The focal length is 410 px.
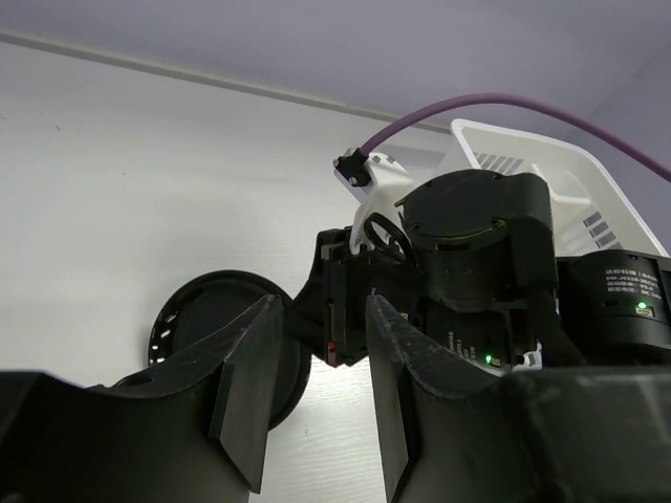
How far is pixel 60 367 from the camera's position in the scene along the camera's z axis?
0.34 m

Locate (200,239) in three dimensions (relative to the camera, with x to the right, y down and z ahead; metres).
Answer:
(-0.155, -0.020, 0.460)

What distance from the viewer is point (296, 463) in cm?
37.6

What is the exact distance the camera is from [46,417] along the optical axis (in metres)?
0.04

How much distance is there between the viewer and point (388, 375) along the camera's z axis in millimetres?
88

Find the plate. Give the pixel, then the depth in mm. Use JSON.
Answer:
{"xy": [204, 315], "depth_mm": 414}

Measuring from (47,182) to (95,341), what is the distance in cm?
18.7

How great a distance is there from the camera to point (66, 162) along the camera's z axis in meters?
0.45

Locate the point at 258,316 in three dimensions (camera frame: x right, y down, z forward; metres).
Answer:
(-0.023, 0.017, 0.116)

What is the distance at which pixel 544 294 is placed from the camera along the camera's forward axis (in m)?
0.20

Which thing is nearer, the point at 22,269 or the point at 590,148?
the point at 22,269

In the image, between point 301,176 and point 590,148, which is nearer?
point 301,176

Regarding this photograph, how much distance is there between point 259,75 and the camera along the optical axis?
0.67 m

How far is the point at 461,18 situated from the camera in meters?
0.65

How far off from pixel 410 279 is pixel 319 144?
424 millimetres

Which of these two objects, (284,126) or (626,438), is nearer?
(626,438)

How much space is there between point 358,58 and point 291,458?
0.60m

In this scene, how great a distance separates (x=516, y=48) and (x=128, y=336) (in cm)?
75.7
